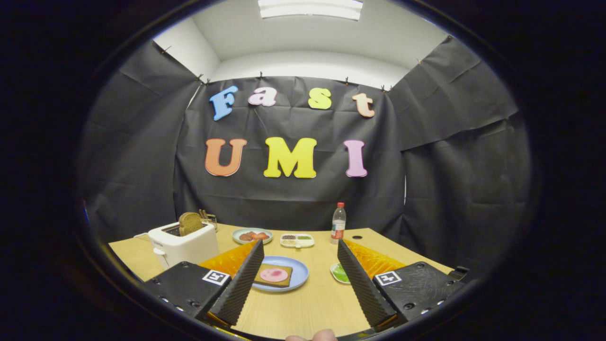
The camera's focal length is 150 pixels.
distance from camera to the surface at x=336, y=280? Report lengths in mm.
346
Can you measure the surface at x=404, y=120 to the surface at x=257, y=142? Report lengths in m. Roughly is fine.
1.13
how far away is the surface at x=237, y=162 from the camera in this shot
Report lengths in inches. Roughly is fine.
38
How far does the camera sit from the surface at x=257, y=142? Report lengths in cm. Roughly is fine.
100
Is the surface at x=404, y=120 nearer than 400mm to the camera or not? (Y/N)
N
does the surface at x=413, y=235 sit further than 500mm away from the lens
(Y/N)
Y
